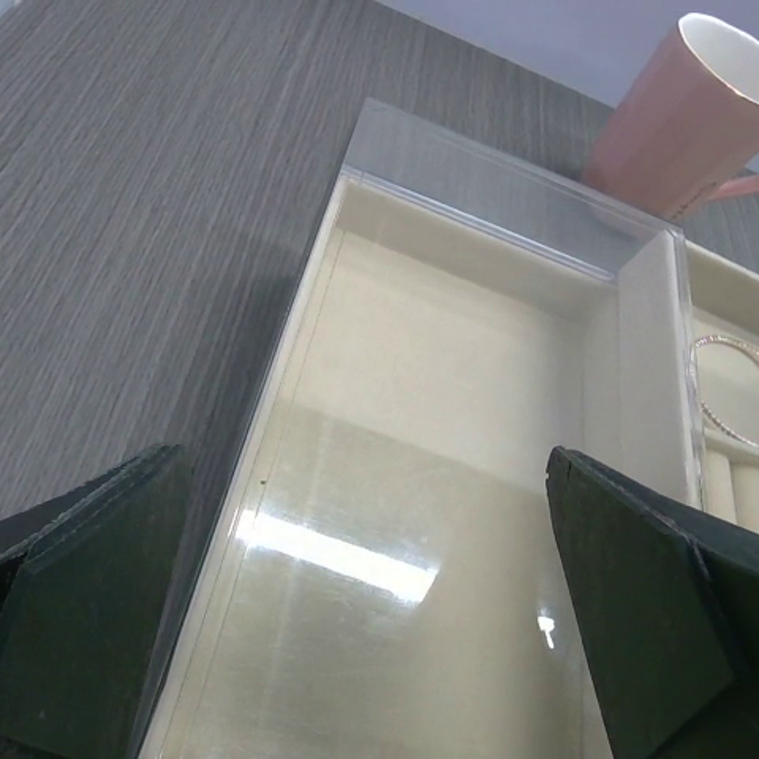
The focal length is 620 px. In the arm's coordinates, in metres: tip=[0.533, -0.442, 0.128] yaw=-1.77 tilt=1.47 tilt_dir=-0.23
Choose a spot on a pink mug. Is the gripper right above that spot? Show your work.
Pink mug: pixel (715, 95)
Spot straight below the gripper: (291, 576)
Gap right in the image ≈ 0.182 m
Gap up in the image ≈ 0.231 m
Image right, in the arm's axes = (cos(yaw), sin(yaw)) = (cos(-1.77), sin(-1.77)) = (-0.198, -0.980)
Image up, in the arm's axes = (-sin(yaw), cos(yaw)) = (0.980, -0.198)
Move = gap right × image right + gap up × image up = 0.182 × (-0.198, -0.980) + 0.231 × (0.980, -0.198) = (0.190, -0.224) m
Target = tip + move = (0.533, -0.442) + (0.190, -0.224) = (0.723, -0.666) m
Length of the move = √(0.190² + (-0.224)²) = 0.294 m
Lined up (within 0.02 m)? 0.294 ≥ 0.02, so no
